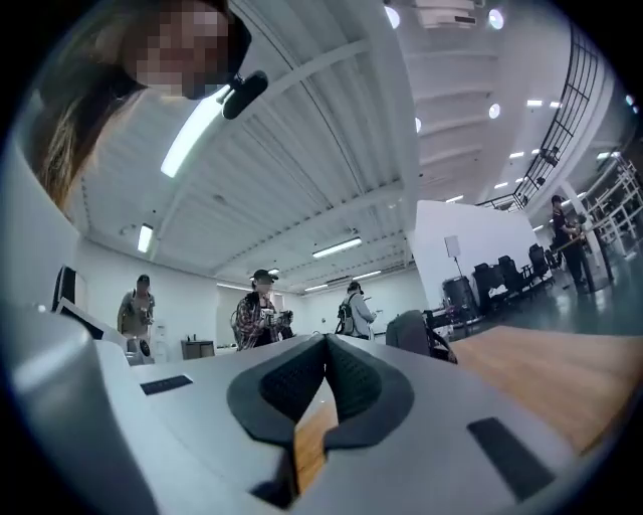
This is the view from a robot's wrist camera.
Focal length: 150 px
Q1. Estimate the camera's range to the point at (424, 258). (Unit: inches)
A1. 120.5

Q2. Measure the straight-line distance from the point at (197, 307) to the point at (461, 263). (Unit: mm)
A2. 6580

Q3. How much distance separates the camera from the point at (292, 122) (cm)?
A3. 131.9

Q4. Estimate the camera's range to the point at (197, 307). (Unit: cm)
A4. 327.9

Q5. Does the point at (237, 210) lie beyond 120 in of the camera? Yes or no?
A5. No

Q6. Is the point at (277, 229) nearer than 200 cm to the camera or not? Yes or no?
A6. No

